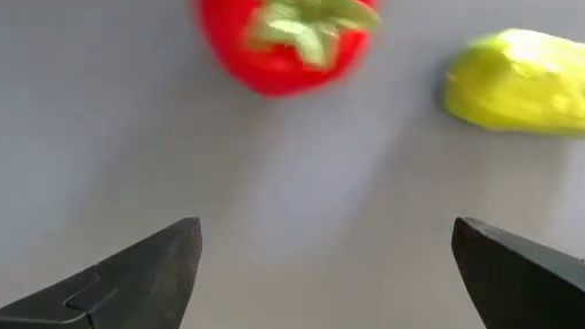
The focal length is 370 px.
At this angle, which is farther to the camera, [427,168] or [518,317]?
[427,168]

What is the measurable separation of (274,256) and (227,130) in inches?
2.83

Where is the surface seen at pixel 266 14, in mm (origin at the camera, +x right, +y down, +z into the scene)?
(-8, -47, 117)

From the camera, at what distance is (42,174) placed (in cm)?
17.9

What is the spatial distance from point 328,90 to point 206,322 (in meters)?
0.142

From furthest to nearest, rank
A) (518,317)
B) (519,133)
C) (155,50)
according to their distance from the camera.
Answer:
(519,133) → (155,50) → (518,317)

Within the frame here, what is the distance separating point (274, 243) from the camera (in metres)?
0.199

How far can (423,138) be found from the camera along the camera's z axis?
20.0 cm

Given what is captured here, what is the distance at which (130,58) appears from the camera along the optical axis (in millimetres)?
176

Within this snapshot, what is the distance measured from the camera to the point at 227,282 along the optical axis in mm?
199

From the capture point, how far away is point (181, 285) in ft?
0.298

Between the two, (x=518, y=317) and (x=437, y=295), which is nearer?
(x=518, y=317)

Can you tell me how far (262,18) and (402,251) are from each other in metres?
0.153

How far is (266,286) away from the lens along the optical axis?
202mm

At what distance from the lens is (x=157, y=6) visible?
17.4 cm

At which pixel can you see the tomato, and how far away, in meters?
(286, 23), 0.117 meters

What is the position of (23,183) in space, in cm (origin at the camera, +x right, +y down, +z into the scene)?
(-12.9, 0.9, 17.9)

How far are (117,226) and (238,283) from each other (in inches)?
2.72
